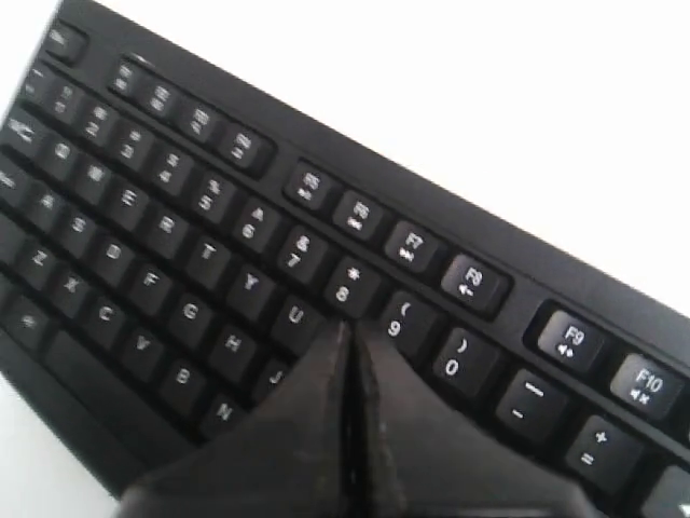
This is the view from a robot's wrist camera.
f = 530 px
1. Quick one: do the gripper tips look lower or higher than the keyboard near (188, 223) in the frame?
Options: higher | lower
lower
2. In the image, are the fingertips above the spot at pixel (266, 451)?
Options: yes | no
yes
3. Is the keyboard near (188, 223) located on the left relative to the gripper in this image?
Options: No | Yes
Yes
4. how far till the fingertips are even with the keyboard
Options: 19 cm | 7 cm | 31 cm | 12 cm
7 cm
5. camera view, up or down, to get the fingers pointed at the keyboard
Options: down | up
up
